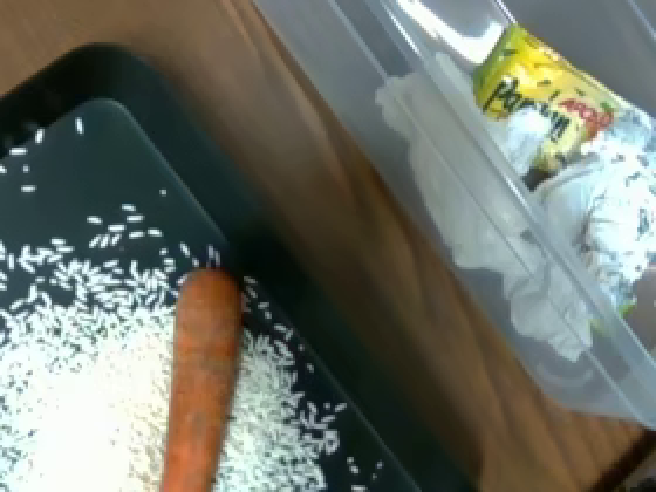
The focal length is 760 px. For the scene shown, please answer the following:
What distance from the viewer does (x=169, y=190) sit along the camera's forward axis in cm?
33.4

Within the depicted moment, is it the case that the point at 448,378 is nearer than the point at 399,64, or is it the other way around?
the point at 399,64

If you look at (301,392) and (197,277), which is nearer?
(197,277)

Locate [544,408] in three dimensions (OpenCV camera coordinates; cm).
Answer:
(10.6, 8.1, 39.0)

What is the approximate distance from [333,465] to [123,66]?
0.198 meters

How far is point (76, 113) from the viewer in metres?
0.323

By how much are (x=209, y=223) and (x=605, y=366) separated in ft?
0.575

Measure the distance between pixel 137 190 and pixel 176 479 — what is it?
0.124 metres

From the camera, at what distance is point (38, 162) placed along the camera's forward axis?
315 mm

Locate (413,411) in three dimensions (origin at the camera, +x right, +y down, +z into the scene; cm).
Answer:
(3.7, 7.4, 34.6)

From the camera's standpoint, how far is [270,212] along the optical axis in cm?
35.2

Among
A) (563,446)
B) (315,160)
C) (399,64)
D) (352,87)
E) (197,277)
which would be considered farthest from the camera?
(563,446)

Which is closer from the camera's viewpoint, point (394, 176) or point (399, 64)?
point (399, 64)

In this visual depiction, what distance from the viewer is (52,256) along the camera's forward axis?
31.3 cm

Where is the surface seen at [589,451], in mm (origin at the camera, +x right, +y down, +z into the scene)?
(130, 103, 396)

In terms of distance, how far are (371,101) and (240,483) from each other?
17.5cm

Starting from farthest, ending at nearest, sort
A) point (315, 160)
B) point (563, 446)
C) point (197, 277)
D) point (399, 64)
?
point (563, 446)
point (315, 160)
point (197, 277)
point (399, 64)

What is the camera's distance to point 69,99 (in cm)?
31.6

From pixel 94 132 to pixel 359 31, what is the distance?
122 millimetres

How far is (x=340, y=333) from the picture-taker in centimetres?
34.0

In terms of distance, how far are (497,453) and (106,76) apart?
254 mm

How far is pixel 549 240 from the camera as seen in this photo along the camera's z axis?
286 mm

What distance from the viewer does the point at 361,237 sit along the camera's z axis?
0.367m
